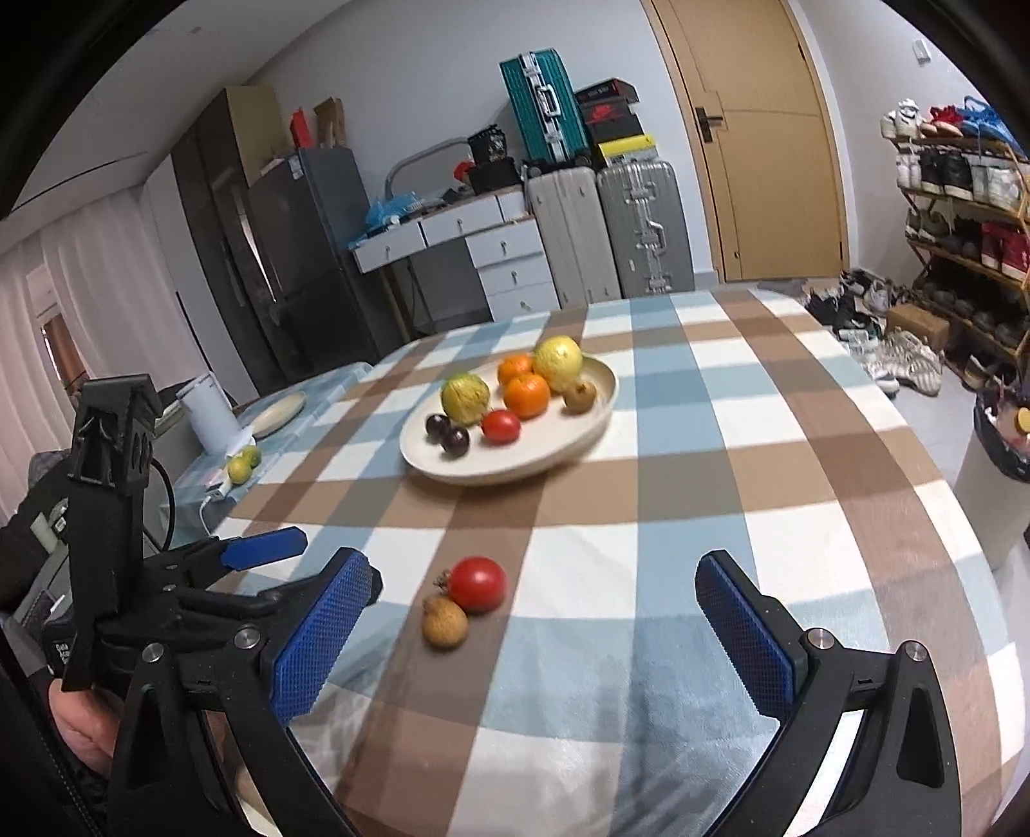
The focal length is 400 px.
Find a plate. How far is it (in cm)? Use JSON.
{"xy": [273, 416], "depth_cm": 87.4}
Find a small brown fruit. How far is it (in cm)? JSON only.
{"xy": [445, 623], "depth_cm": 18.1}
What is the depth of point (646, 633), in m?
0.169
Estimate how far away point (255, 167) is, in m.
1.518
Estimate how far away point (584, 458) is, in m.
0.293
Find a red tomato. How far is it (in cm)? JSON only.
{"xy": [502, 425], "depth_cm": 31.8}
